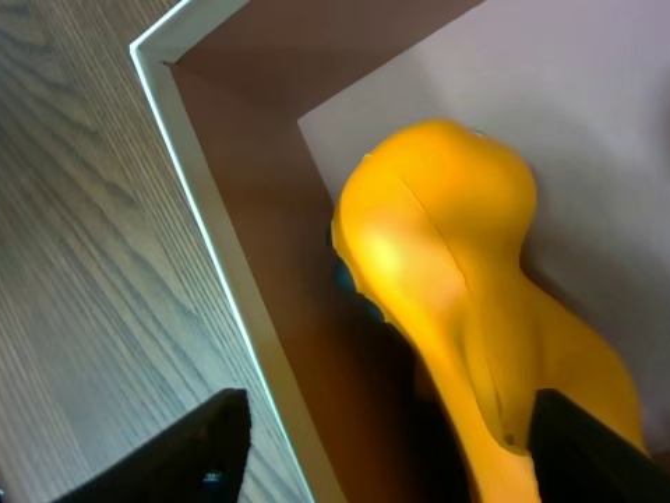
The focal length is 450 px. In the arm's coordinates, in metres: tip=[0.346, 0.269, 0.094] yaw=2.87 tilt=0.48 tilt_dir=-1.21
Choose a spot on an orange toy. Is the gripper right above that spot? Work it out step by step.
Orange toy: pixel (437, 197)
Where the gripper would land: (454, 322)
Error right in the image: about 0.006 m (measured in the arm's xy plane; from this camera angle, the point appears left of the landing spot)
Error up in the image: about 0.047 m
Image right, in the arm's axes = (cos(yaw), sin(yaw)) = (cos(2.87), sin(2.87)) = (-0.963, 0.268)
Image up, in the arm's axes = (-sin(yaw), cos(yaw)) = (-0.268, -0.963)
Move = error right * image right + error up * image up = 0.006 * (-0.963, 0.268) + 0.047 * (-0.268, -0.963) = (-0.018, -0.044) m
New position = tip + move = (0.346, 0.269) + (-0.018, -0.044) = (0.328, 0.225) m
Length of the move = sqrt((-0.018)^2 + (-0.044)^2) = 0.048 m
Lined up (within 0.02 m)? 0.048 >= 0.02, so no
